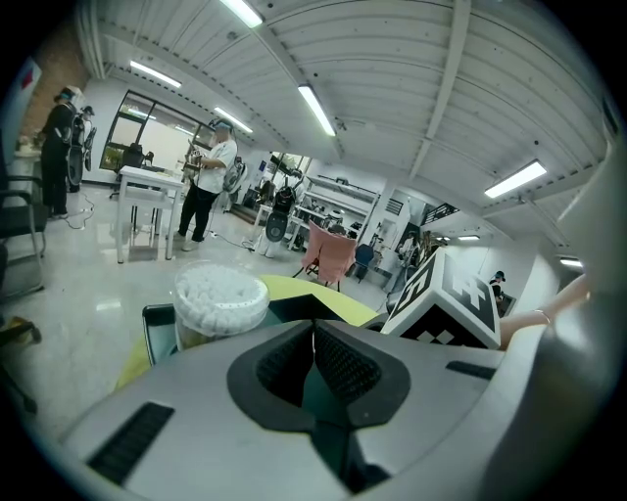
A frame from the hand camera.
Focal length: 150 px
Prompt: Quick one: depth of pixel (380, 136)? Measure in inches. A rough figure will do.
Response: About 94 in from the camera.

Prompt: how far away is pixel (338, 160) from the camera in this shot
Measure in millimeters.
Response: Estimated at 3896 mm.

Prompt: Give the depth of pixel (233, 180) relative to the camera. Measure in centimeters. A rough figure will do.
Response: Depth: 159 cm.

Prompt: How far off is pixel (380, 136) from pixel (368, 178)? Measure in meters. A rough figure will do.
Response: Around 1.92 m.

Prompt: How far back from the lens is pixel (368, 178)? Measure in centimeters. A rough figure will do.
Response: Close to 426 cm.

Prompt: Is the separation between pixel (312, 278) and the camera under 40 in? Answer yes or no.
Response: No

